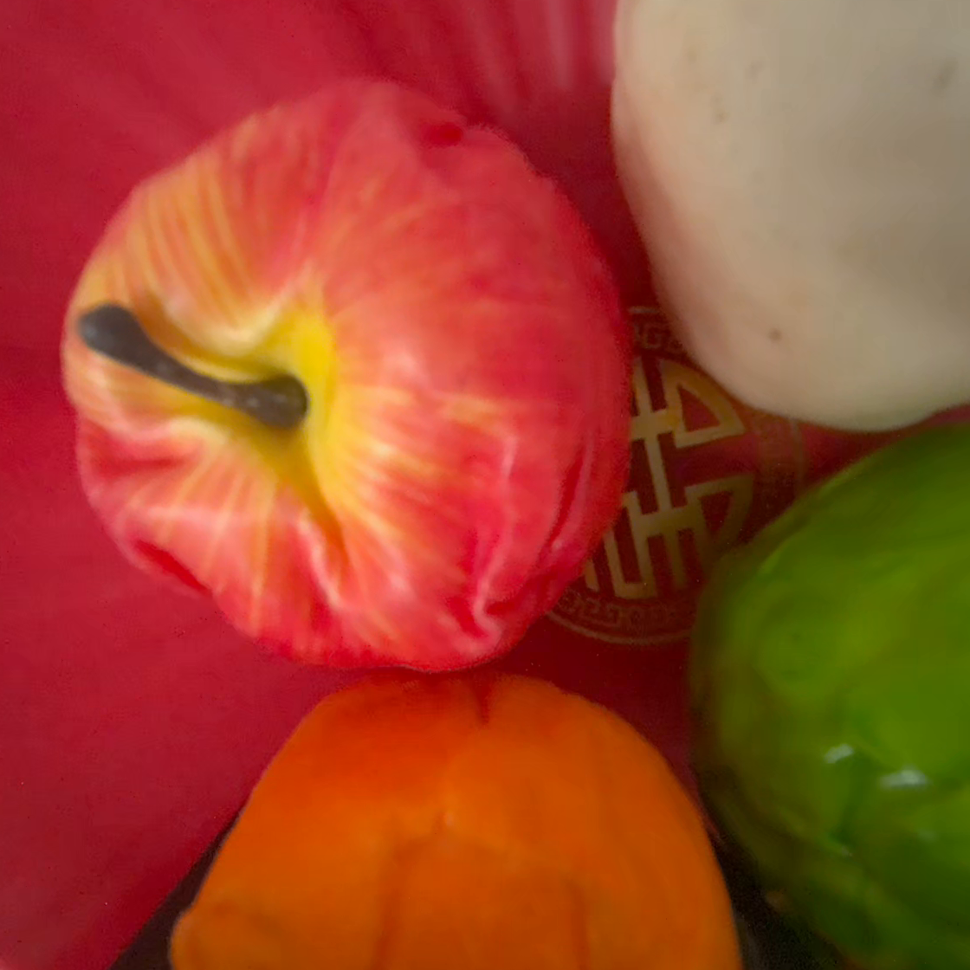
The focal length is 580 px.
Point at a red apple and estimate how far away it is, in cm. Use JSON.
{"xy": [350, 274], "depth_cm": 5.0}
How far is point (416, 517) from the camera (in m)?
0.054
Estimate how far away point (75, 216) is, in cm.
9.7
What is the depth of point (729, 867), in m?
0.075
